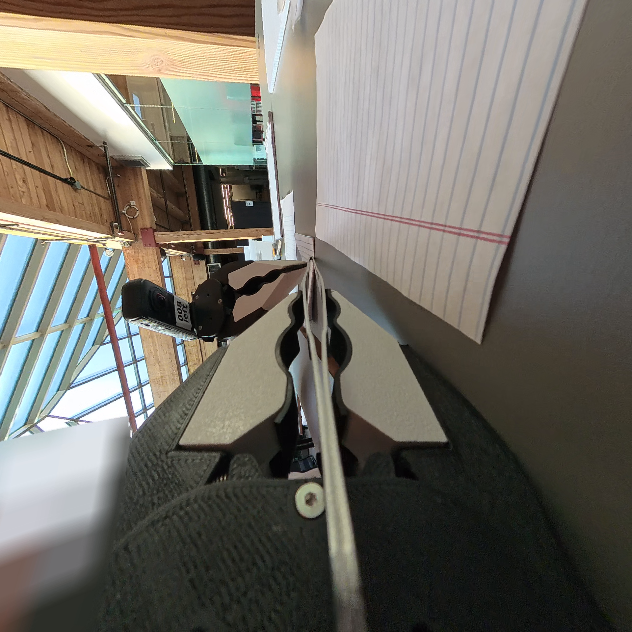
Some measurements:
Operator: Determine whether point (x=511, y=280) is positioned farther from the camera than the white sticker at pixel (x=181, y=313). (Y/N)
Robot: N
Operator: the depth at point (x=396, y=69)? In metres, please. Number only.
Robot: 0.094
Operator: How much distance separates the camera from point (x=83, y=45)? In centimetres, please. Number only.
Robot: 69.0
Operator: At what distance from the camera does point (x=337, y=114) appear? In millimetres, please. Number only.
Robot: 156
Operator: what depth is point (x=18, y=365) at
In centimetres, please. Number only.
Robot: 477.5
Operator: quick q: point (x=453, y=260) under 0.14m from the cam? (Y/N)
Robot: Y
